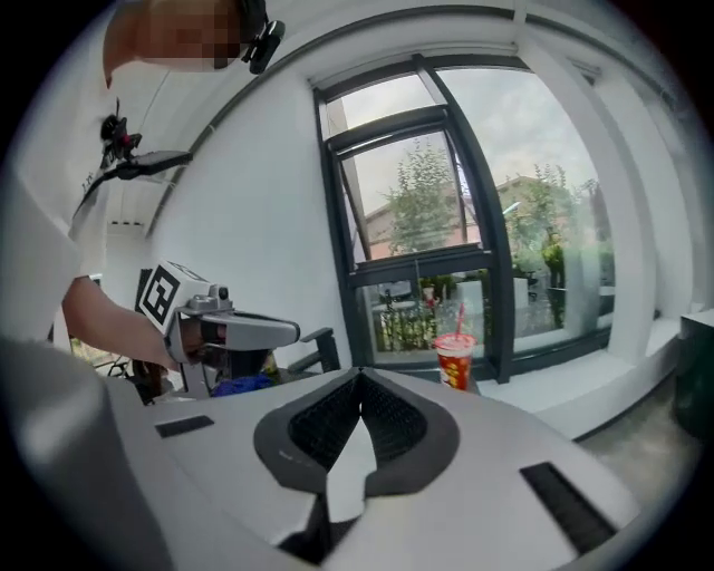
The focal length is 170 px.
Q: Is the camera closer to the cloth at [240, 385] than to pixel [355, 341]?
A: Yes.
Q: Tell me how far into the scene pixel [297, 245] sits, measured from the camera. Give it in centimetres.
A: 67.9 cm.
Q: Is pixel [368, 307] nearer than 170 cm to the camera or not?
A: Yes.
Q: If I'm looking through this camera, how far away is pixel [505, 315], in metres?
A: 0.605 m.
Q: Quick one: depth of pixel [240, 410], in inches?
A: 2.0 in.
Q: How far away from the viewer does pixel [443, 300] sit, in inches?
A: 35.7 in.
